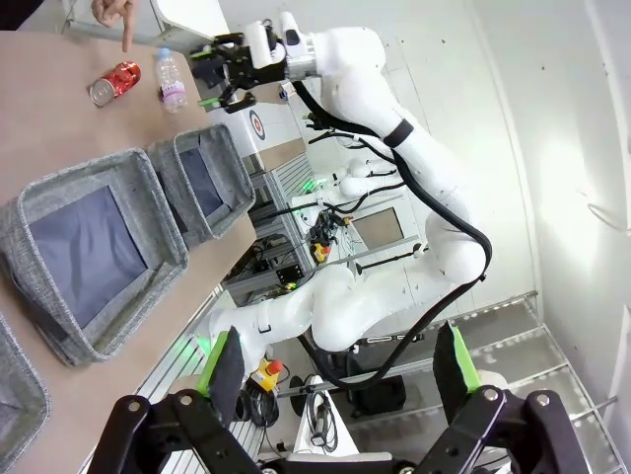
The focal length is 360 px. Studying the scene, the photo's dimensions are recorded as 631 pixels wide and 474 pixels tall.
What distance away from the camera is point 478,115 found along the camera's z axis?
3151 mm

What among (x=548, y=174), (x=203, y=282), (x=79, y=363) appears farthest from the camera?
(x=548, y=174)

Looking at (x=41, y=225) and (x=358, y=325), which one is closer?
(x=41, y=225)

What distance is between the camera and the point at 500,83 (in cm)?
297.0

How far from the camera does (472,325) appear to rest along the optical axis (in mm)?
3813

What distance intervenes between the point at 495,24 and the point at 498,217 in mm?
1972

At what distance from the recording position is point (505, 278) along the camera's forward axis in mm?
3711

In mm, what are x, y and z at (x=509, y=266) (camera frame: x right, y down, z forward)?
(2137, 270, 3650)

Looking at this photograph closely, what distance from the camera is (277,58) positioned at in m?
0.527

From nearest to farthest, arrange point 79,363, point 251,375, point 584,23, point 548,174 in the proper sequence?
point 79,363, point 251,375, point 584,23, point 548,174

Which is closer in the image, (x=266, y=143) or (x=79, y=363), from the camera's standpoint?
(x=79, y=363)

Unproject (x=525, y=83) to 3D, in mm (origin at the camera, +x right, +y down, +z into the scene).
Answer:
(1728, -1328, 2444)

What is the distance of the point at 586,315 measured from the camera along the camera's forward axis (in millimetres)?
2444

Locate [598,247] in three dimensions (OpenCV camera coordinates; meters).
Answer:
(2.024, 0.038, 2.034)

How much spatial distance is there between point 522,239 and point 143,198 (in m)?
3.897

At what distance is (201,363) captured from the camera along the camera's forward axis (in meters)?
0.843

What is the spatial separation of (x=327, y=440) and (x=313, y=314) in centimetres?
61.3

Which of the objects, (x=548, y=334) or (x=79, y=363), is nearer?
(x=79, y=363)

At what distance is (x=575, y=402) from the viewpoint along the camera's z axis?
2313 mm

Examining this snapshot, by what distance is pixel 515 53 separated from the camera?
2409 millimetres

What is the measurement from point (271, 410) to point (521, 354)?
3.103 metres

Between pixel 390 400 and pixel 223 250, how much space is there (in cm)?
253.7

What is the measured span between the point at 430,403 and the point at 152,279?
10.609 ft
